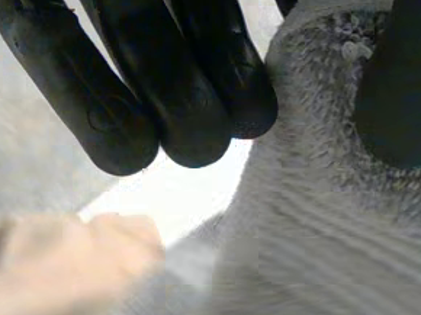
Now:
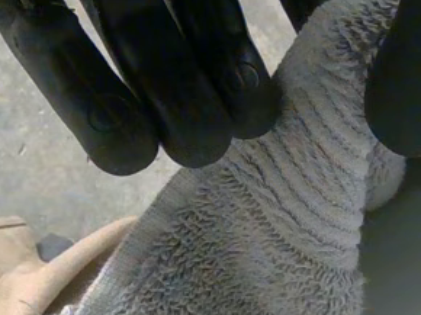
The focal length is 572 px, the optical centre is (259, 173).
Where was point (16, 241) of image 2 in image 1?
out of view
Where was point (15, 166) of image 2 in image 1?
out of view
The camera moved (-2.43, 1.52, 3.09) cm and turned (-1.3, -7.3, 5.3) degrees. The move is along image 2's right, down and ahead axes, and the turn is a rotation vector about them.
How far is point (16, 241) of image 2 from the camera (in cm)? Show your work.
In image 1: out of view, so can't triangulate
Estimated depth ≈ 46.8 cm
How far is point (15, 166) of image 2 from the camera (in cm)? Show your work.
In image 1: out of view, so can't triangulate
Estimated depth ≈ 56.6 cm
